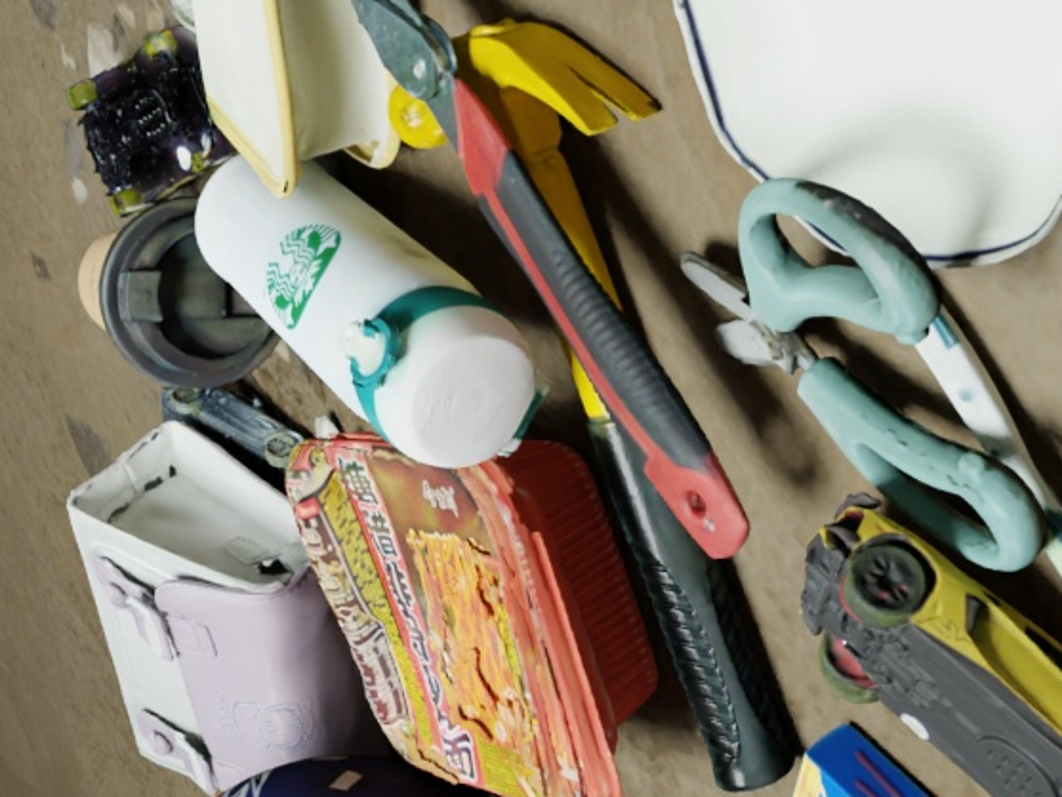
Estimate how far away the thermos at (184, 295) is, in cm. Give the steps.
Edges: (124, 219), (224, 386)
Physical size parallel to the image plane ~ 9.7 cm
Size in pixels = sqrt((224 - 124)**2 + (386 - 219)**2) = 195 px
Focal length ~ 1750 px
Depth = focal length * physical size / size in pixels = 1750 * 9.7 / 195 = 87.1 cm
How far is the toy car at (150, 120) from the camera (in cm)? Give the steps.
Edges: (132, 54), (189, 185)
Physical size parallel to the image plane ~ 7.0 cm
Size in pixels = sqrt((189 - 132)**2 + (185 - 54)**2) = 143 px
Depth = focal length * physical size / size in pixels = 1750 * 7.0 / 143 = 85.7 cm
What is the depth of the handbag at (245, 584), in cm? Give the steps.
Edges: (142, 437), (274, 768)
Physical size parallel to the image plane ~ 19.1 cm
Size in pixels = sqrt((274 - 142)**2 + (768 - 437)**2) = 356 px
Depth = focal length * physical size / size in pixels = 1750 * 19.1 / 356 = 93.9 cm
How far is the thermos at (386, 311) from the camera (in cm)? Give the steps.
Edges: (220, 165), (517, 447)
Physical size parallel to the image plane ~ 16.1 cm
Size in pixels = sqrt((517 - 220)**2 + (447 - 165)**2) = 410 px
Depth = focal length * physical size / size in pixels = 1750 * 16.1 / 410 = 68.7 cm
